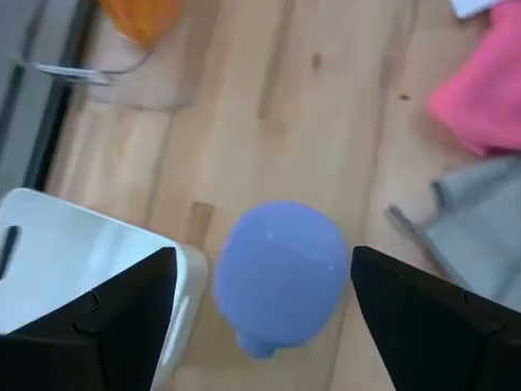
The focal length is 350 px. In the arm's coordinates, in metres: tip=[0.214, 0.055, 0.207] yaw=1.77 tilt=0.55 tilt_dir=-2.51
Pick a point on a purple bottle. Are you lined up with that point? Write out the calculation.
Purple bottle: pixel (280, 273)
Where the gripper would land: (278, 258)
Error right in the image ≈ 0.000 m
Error up in the image ≈ -0.005 m
Image right, in the arm's axes = (cos(yaw), sin(yaw)) = (cos(1.77), sin(1.77)) = (-0.198, 0.980)
Image up, in the arm's axes = (-sin(yaw), cos(yaw)) = (-0.980, -0.198)
Move = error right · image right + error up · image up = 0.000 · (-0.198, 0.980) + (-0.005) · (-0.980, -0.198) = (0.005, 0.001) m
Goal = tip + move = (0.214, 0.055) + (0.005, 0.001) = (0.219, 0.056) m
Length of the move = √(0.005² + 0.001²) = 0.005 m
Lined up (within 0.02 m)? 0.005 < 0.02, so yes
